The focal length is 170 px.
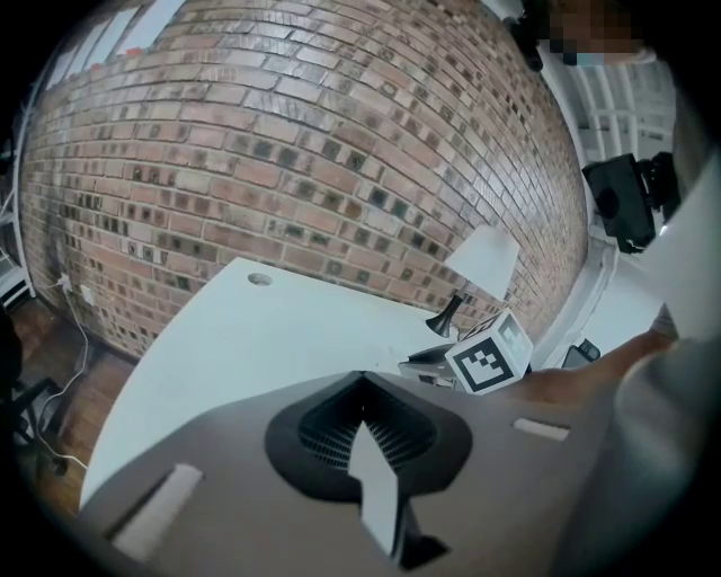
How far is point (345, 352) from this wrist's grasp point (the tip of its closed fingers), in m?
0.185

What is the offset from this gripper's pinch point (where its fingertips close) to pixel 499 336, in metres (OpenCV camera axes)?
(0.134, -0.003, 0.028)

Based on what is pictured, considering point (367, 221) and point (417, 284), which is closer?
point (367, 221)

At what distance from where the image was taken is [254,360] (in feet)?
0.634

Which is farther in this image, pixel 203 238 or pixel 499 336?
pixel 203 238

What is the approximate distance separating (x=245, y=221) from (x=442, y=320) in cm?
64.9

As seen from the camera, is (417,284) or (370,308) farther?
(417,284)

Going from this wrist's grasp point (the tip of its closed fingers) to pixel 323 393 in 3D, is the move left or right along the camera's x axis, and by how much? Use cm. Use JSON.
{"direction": "left", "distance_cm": 2.5}

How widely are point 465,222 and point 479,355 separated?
1.865 ft

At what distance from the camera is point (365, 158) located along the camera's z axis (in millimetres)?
383

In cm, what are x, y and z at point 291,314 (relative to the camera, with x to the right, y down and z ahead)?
(-12.7, 5.5, 30.9)

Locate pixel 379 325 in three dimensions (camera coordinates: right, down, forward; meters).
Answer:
(0.052, 0.097, 0.413)

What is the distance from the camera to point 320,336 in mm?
293

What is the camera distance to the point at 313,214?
1.382ft

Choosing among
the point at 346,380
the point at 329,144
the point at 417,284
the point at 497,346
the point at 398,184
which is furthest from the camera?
the point at 417,284

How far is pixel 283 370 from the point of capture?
0.202m

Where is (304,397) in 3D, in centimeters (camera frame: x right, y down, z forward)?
(-2.4, 5.1, 6.8)

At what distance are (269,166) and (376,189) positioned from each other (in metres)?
0.283

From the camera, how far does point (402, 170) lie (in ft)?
1.370

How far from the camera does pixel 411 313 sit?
56.8 cm

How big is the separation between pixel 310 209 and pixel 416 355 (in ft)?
1.372

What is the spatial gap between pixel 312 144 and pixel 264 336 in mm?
437

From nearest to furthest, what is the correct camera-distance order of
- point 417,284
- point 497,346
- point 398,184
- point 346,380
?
1. point 346,380
2. point 497,346
3. point 398,184
4. point 417,284

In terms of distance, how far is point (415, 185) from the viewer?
0.445 meters

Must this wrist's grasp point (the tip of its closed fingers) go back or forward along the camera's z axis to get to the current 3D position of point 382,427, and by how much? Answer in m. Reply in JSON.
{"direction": "back", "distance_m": 0.033}

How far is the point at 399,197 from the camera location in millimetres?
454

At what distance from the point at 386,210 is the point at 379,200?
0.038 metres
